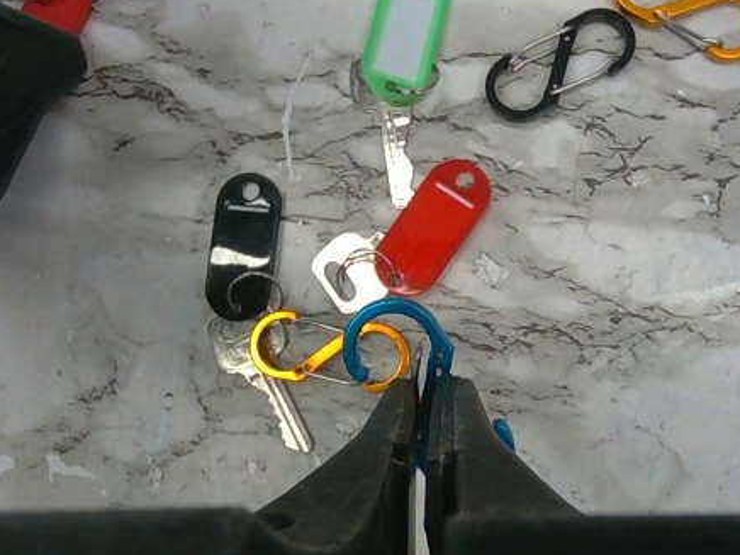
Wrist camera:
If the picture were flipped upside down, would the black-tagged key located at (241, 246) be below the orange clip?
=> yes
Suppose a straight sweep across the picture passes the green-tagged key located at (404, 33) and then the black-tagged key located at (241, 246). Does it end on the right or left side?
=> left
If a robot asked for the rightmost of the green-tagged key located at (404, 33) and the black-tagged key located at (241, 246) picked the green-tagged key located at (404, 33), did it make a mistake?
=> no
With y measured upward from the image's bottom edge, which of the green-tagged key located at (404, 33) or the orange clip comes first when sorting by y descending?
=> the green-tagged key
